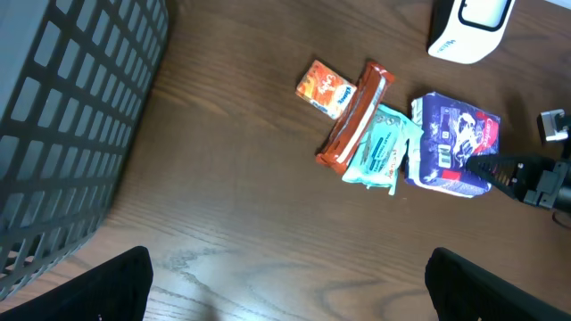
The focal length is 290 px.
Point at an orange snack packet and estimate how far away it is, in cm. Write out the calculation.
Location: (335, 155)
Edge pixels: (329, 166), (383, 67)
Span in the image = √((383 − 329)² + (166 − 67)²) = 113 px
Actual span ≈ 17.5 cm
Depth = focal length × actual span ÷ span in the image = 290 × 17.5 ÷ 113 = 44.9 cm
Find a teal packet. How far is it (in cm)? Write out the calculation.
Location: (379, 154)
Edge pixels: (367, 187), (403, 115)
Span in the image = √((403 − 367)² + (187 − 115)²) = 80 px
Actual span ≈ 11.8 cm
Depth = focal length × actual span ÷ span in the image = 290 × 11.8 ÷ 80 = 42.8 cm
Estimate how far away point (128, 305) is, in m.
0.086
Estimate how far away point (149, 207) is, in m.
0.401
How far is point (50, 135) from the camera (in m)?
0.200
